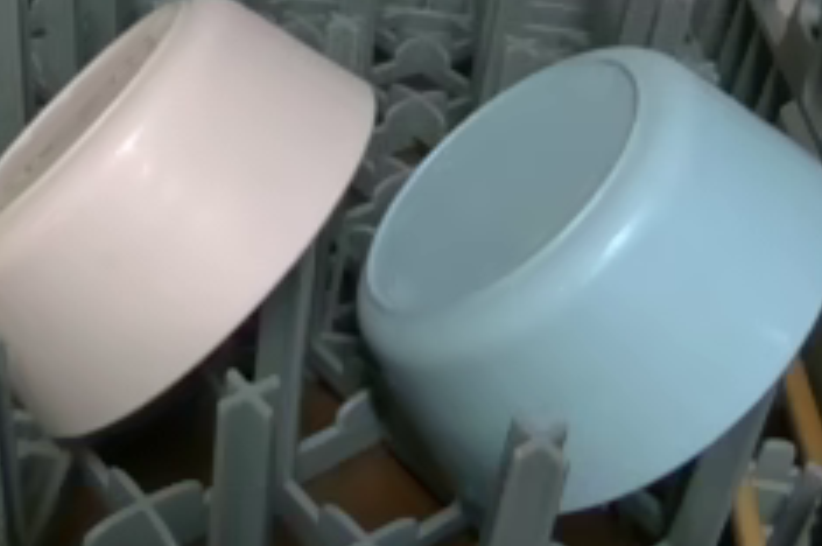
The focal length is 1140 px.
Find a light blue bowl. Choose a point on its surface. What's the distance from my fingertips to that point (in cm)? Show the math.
Where the fingertips would meet: at (280, 540), depth ≈ 9.5 cm
Light blue bowl: at (599, 274), depth ≈ 22.6 cm
Forward = object depth − fingertip depth = 22.6 − 9.5 = 13.1 cm
Right of the fingertips ≈ 6.2 cm
Down from the fingertips ≈ -0.7 cm
Distance = √(forward² + right² + down²) = √(13.1² + 6.2² + (-0.7)²) = 14.5 cm
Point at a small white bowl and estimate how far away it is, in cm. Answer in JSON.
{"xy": [155, 201], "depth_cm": 23.8}
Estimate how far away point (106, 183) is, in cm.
23.8
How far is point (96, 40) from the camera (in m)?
0.482
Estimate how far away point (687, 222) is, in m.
0.230
